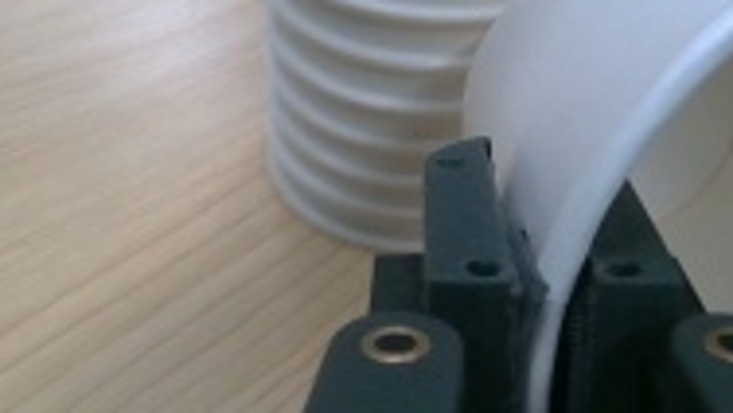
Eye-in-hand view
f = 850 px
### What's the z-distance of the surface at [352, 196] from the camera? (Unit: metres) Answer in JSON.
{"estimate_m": 0.24}

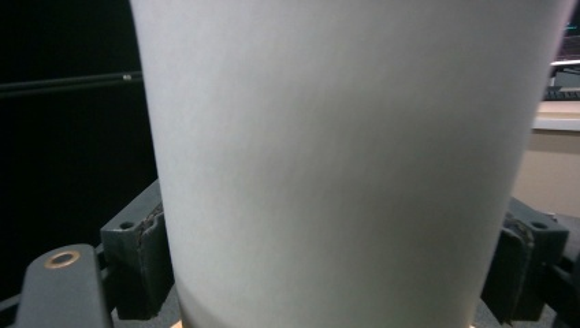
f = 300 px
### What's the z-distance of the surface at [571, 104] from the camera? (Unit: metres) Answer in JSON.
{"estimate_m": 1.22}

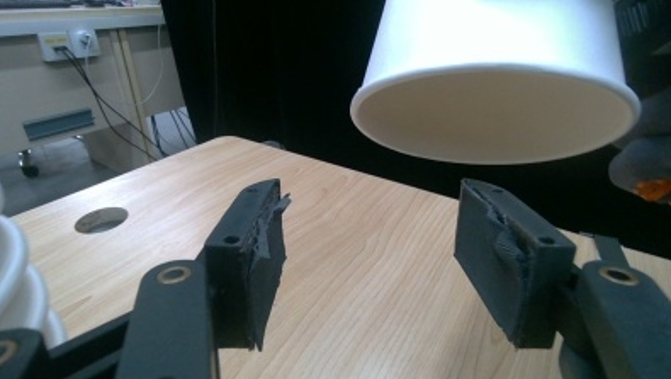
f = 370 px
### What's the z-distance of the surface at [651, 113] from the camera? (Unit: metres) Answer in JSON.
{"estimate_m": 0.14}

